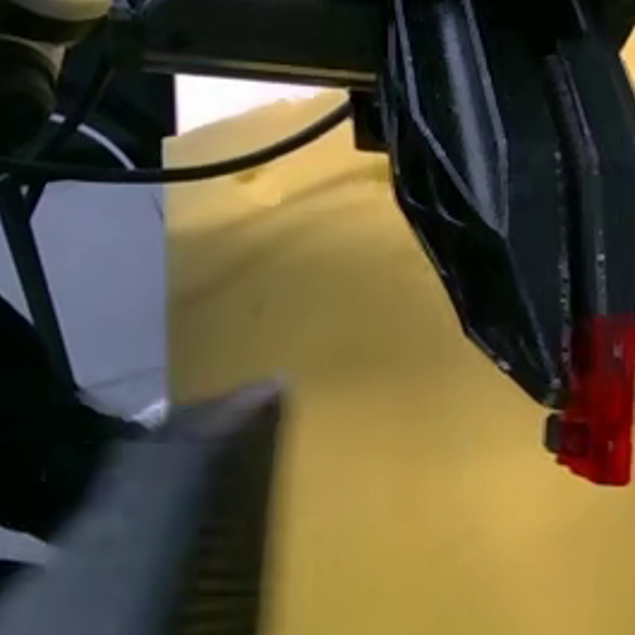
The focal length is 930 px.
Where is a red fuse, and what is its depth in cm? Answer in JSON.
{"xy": [597, 403], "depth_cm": 10.3}
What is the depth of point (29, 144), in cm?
29.3
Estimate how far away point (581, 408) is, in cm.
10.4
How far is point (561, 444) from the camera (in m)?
0.107
